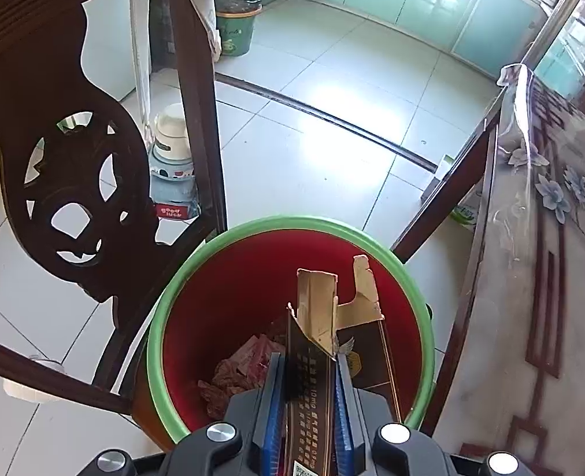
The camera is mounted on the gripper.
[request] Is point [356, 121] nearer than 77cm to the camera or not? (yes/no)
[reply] No.
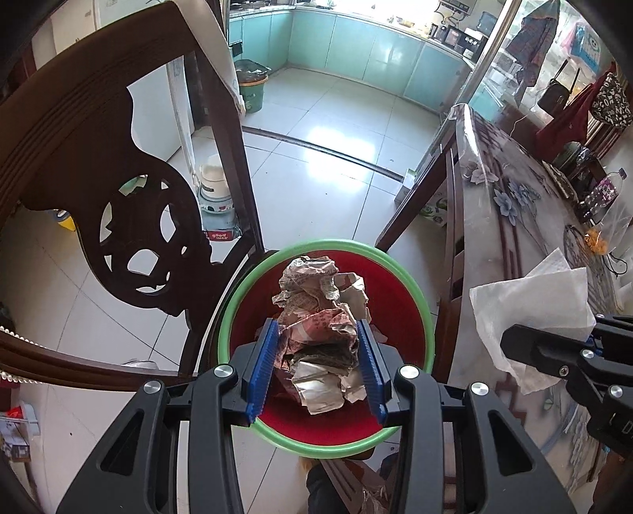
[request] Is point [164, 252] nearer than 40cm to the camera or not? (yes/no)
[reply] Yes.
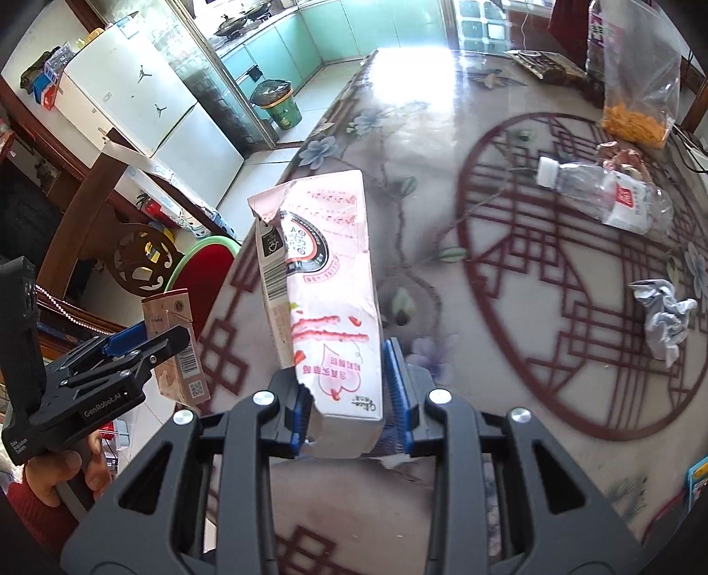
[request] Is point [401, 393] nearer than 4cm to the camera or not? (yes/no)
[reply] No.
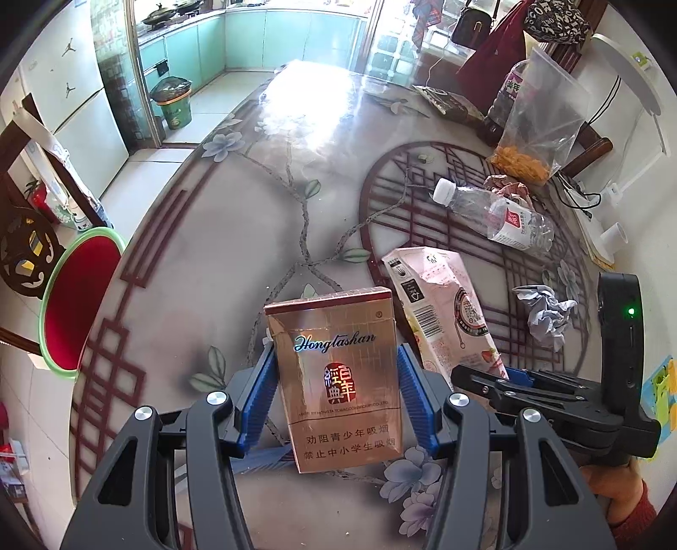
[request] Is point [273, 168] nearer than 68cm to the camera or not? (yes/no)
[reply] Yes.
